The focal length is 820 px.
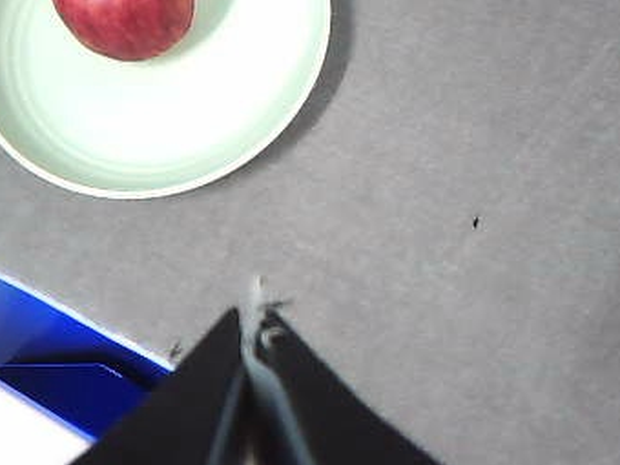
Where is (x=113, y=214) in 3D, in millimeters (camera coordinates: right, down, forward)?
(-103, -9, 428)

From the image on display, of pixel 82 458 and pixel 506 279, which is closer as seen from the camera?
pixel 82 458

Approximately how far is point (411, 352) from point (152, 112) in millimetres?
183

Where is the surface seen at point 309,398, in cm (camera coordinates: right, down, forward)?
(0.0, 2.0, 10.0)

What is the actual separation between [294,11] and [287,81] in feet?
0.134

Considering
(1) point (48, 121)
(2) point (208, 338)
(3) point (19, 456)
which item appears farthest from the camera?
(1) point (48, 121)

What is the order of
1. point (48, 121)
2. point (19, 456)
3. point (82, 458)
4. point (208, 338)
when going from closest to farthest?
point (82, 458) < point (208, 338) < point (19, 456) < point (48, 121)

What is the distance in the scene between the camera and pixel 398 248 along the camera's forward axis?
1.365 feet

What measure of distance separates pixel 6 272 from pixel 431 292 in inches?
8.60

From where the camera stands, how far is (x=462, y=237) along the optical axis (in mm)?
416

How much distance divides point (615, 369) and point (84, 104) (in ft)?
0.972

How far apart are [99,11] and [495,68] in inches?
8.11

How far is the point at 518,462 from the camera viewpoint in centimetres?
39.2

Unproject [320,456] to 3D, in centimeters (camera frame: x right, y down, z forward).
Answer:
(0.1, 2.3, 8.7)

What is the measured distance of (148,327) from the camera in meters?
0.413

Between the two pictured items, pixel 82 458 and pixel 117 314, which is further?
pixel 117 314

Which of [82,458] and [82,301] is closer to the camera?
[82,458]

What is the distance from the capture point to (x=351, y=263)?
1.366 feet

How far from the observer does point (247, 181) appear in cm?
42.9

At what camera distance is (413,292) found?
0.411 metres

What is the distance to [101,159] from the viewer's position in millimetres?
428

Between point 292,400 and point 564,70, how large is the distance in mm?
375

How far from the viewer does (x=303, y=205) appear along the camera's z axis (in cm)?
42.4
